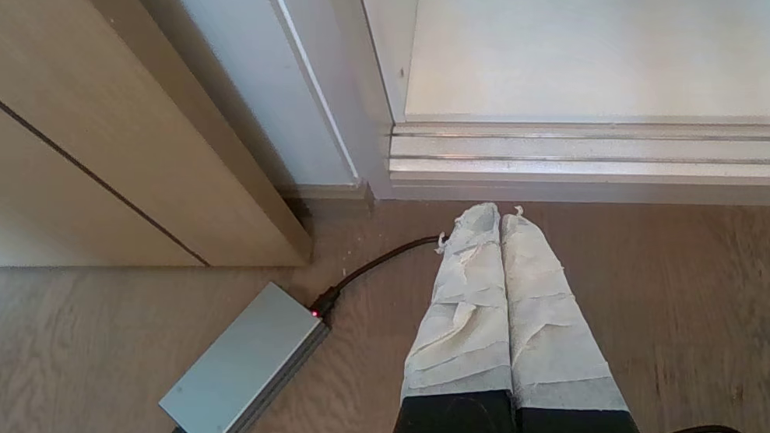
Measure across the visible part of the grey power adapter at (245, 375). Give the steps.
Physical size ~ 11.3 cm
Edge pixels: (210, 345), (273, 398)
Apparent size = sqrt((273 - 210)**2 + (398 - 345)**2) = 82 px
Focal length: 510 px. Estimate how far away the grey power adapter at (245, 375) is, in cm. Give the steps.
Distance from the camera = focal length * physical size / apparent size = 510 * 11.3 / 82 = 70.3 cm
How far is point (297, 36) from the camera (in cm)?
50.6
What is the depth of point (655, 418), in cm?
66.5
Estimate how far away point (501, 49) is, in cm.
85.3
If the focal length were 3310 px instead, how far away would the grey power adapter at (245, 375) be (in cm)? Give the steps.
Distance from the camera = focal length * physical size / apparent size = 3310 * 11.3 / 82 = 456.1 cm
